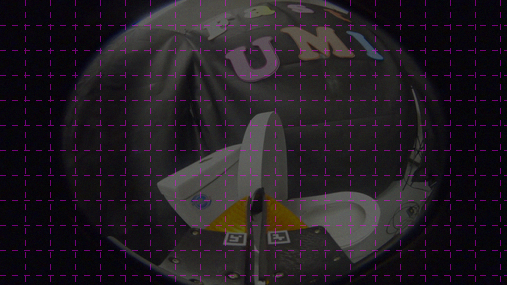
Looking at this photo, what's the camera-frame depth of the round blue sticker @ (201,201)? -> 8.6 inches
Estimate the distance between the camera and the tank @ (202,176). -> 9.5 inches
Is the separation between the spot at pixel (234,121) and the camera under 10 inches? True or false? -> False
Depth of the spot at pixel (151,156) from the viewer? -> 16.3 inches
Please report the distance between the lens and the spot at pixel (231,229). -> 2.9 inches
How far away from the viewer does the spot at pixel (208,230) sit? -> 2.6 inches
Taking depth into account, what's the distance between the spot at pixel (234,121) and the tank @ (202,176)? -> 19.9 inches
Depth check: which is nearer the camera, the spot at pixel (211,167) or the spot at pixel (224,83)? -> The spot at pixel (211,167)
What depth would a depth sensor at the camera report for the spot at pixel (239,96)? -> 25.8 inches
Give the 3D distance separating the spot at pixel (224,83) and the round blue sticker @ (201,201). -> 27.1 inches
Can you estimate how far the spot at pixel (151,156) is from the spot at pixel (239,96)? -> 21.3 inches
